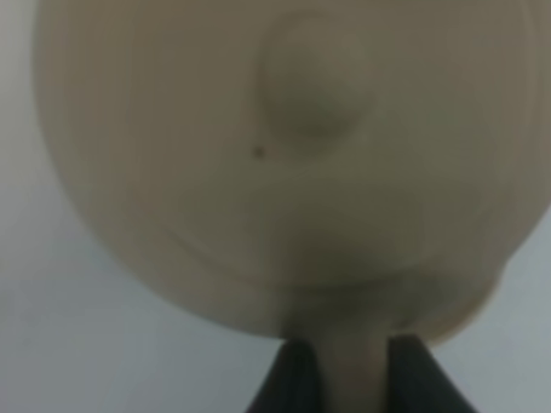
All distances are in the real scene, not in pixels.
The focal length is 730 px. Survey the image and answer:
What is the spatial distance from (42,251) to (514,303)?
0.22m

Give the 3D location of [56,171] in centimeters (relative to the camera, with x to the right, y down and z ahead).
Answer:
(-5.8, -0.9, 19.7)

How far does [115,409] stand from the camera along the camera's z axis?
0.25 metres

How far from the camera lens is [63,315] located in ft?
0.73

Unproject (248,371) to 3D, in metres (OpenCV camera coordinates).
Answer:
(-0.010, 0.061, 0.273)

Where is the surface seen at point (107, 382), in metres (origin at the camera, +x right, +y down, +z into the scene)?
(-0.054, 0.057, 0.242)

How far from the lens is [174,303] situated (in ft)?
0.76

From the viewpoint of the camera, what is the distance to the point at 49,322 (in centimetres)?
22.2

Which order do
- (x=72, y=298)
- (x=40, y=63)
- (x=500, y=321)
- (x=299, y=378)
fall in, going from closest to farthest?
(x=299, y=378), (x=40, y=63), (x=72, y=298), (x=500, y=321)

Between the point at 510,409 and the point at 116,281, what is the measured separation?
245 mm

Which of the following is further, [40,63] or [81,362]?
[81,362]

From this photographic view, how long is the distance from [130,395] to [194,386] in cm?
2.4

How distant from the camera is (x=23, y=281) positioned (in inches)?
8.35

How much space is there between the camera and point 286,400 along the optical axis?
9.6cm

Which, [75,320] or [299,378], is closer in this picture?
[299,378]

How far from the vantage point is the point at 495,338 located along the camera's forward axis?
0.35m

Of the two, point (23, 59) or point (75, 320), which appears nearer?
point (23, 59)

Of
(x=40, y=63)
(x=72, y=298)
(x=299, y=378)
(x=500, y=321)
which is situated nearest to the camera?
(x=299, y=378)

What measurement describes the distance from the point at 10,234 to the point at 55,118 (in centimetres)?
4.2

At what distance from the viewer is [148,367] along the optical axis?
0.25m

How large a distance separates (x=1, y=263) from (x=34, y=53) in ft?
0.20

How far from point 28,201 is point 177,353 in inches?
3.10

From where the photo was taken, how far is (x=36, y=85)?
0.18m
